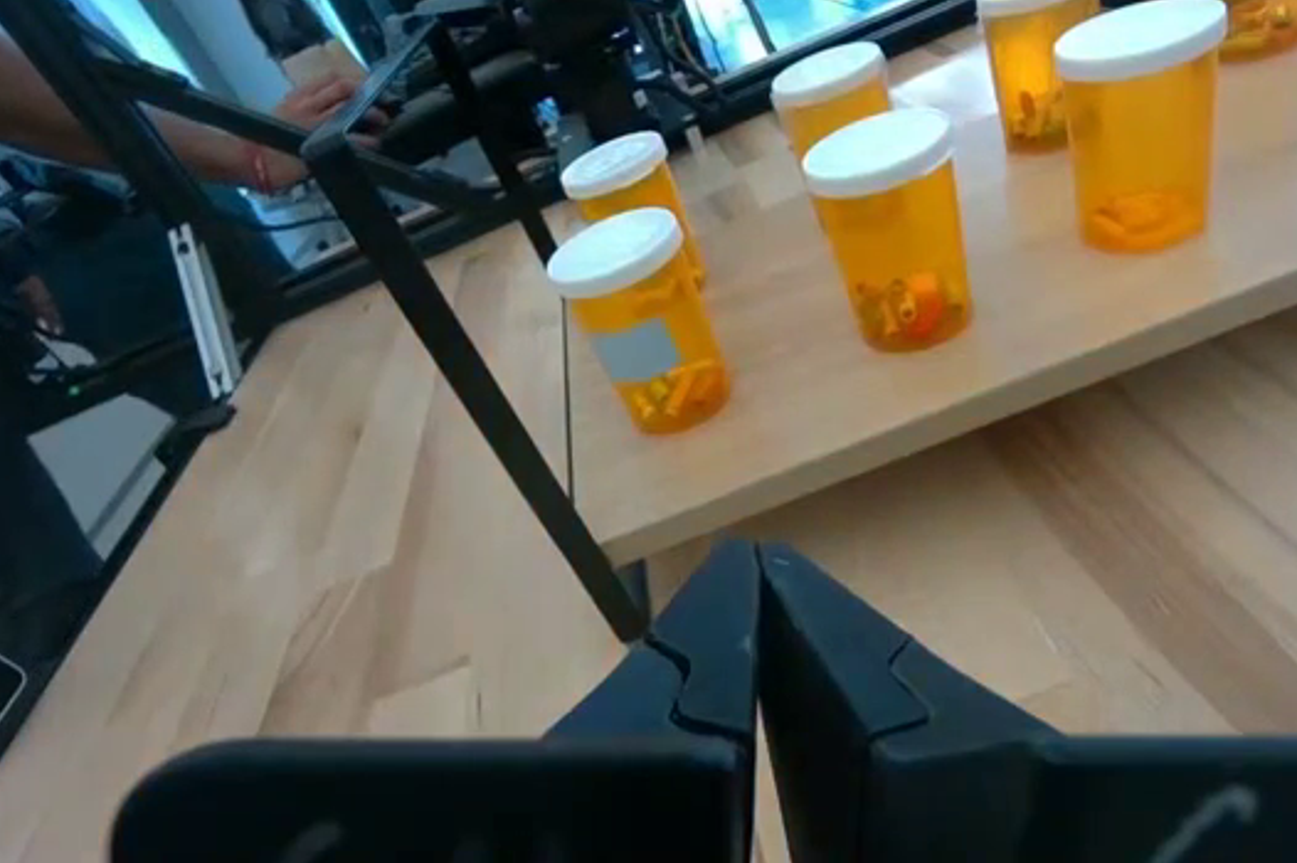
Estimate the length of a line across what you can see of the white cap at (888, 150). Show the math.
Physical size ≈ 4.4 cm
Opposite edges: (804, 172), (952, 135)
Apparent size = √((952 − 804)² + (172 − 135)²) = 153 px
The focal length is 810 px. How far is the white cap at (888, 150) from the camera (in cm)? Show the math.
Depth = focal length × physical size ÷ apparent size = 810 × 4.4 ÷ 153 = 23.3 cm
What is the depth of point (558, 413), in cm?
42.0
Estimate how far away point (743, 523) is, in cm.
29.8
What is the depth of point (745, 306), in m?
0.338
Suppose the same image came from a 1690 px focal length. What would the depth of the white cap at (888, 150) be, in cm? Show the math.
Depth = focal length × physical size ÷ apparent size = 1690 × 4.4 ÷ 153 = 48.6 cm
